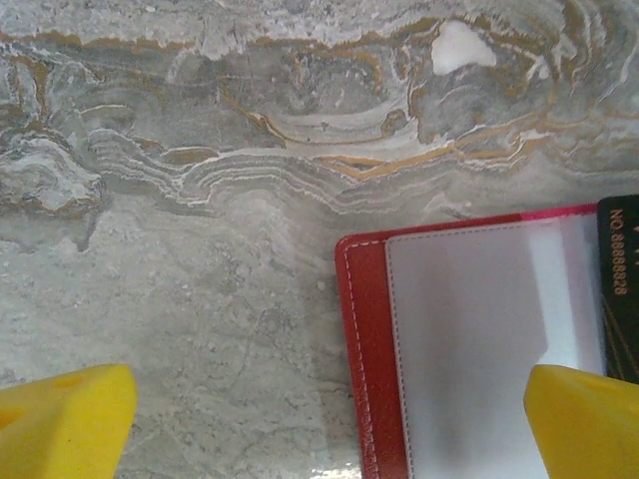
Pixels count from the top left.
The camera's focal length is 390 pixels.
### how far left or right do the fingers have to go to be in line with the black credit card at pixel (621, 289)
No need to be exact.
Right 9 cm

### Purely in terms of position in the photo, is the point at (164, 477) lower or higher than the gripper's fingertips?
Lower

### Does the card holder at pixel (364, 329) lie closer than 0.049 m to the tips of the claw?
Yes

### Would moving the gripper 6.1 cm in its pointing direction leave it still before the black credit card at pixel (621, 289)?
No

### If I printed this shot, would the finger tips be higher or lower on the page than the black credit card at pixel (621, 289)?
Lower

